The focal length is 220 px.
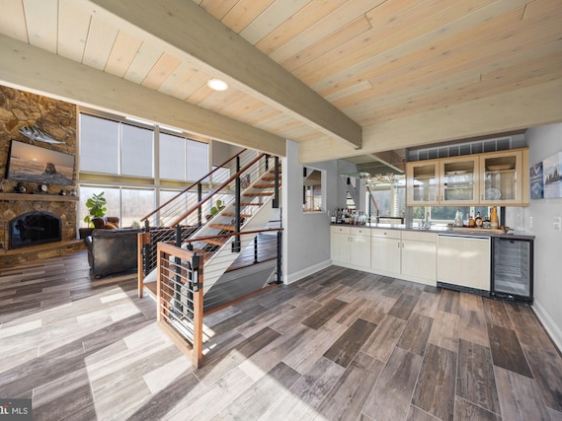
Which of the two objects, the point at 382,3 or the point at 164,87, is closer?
the point at 382,3

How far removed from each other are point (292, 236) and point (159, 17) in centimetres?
311

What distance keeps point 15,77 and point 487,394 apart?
3.80 metres

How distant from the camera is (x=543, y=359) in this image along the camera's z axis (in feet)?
6.02

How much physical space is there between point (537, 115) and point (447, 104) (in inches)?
28.0

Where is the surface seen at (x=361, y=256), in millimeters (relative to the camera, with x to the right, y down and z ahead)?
(1517, 883, 4168)

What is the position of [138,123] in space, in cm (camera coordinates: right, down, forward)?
(-489, -299, 748)

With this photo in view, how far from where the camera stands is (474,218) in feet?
11.9

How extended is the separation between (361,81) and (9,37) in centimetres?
252

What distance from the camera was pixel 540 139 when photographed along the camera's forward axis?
260 centimetres

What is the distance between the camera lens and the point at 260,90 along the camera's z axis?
1.61 metres

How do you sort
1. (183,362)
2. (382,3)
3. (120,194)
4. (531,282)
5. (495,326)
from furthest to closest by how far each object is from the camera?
(120,194), (531,282), (495,326), (183,362), (382,3)

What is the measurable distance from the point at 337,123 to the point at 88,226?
25.2 feet

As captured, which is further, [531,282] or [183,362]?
[531,282]

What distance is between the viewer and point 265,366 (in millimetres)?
1747

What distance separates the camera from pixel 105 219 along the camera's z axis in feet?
21.1

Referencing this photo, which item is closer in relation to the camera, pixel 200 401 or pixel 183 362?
pixel 200 401

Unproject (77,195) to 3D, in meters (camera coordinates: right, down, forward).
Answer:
(-5.89, -0.43, 6.28)

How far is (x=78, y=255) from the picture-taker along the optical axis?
531 centimetres

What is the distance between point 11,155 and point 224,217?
508 cm

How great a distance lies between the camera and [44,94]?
152 centimetres

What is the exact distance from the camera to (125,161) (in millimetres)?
7312

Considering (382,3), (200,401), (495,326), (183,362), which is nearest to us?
(382,3)
